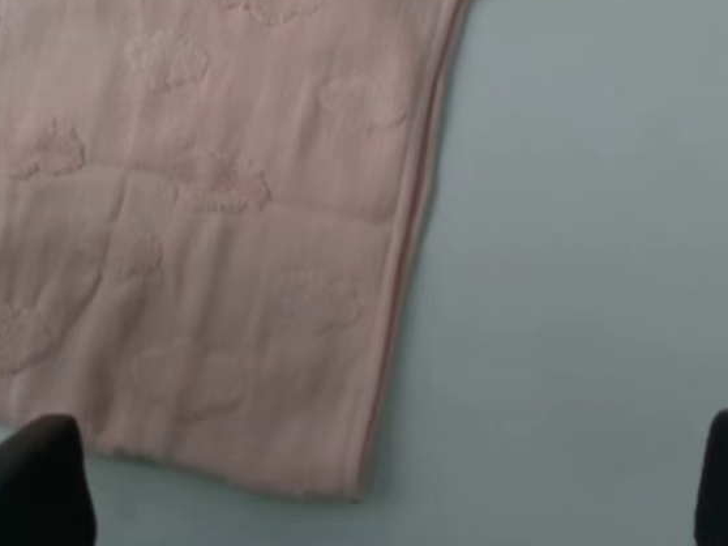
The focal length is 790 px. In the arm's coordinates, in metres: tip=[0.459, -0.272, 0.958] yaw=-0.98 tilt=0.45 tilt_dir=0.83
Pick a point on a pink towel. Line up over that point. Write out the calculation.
Pink towel: pixel (195, 105)
Where the gripper would land: (414, 326)
Gap right in the image ≈ -0.099 m
Gap up in the image ≈ 0.098 m
Image right, in the arm's axes = (cos(yaw), sin(yaw)) = (cos(-0.98), sin(-0.98)) = (0.557, -0.830)
Image up, in the arm's axes = (-sin(yaw), cos(yaw)) = (0.830, 0.557)
Move = gap right × image right + gap up × image up = -0.099 × (0.557, -0.830) + 0.098 × (0.830, 0.557) = (0.026, 0.137) m
Target = tip + move = (0.459, -0.272) + (0.026, 0.137) = (0.485, -0.135) m
Distance to move = √(0.026² + 0.137²) = 0.139 m
Lined up before the move (within 0.02 m)? 0.139 ≥ 0.02, so no
